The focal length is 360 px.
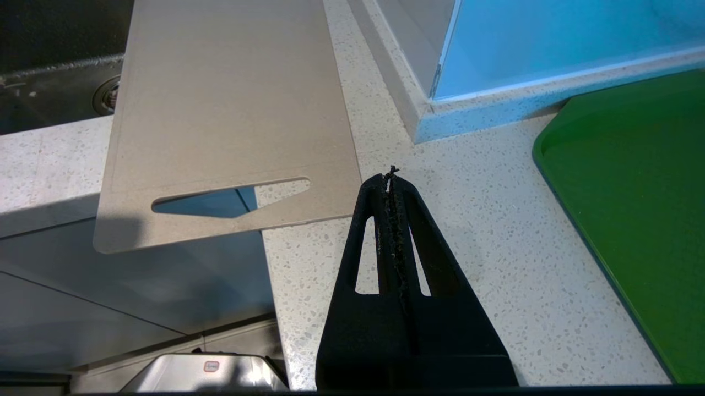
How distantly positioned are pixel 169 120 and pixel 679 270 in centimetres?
51.9

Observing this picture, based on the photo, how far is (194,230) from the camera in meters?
0.33

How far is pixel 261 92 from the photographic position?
407mm

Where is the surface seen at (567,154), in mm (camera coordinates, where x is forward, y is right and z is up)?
(377, 229, 48)

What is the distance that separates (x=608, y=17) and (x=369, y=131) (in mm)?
240

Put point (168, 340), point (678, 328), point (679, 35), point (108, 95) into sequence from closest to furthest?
point (678, 328) → point (679, 35) → point (108, 95) → point (168, 340)

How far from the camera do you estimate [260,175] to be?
35.4cm

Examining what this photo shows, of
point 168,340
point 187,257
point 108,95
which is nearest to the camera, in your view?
point 187,257

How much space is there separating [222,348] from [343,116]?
89.9 cm

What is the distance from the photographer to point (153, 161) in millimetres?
362

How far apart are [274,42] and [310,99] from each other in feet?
0.35

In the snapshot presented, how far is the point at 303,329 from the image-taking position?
28.7 cm

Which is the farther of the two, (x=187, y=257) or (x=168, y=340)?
(x=168, y=340)

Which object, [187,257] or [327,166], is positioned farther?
[187,257]

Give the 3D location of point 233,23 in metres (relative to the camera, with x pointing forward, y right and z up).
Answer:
(0.462, -0.154, 0.228)

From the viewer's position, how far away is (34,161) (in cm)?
36.5

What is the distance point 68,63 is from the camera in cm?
70.3

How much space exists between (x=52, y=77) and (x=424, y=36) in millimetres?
765

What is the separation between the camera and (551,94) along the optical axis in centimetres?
36.9

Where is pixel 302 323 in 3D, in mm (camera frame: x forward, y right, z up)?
(289, -41, -101)

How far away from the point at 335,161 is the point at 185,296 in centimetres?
50.9

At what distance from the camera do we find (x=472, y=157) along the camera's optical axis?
0.37 metres

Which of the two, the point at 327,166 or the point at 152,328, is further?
the point at 152,328
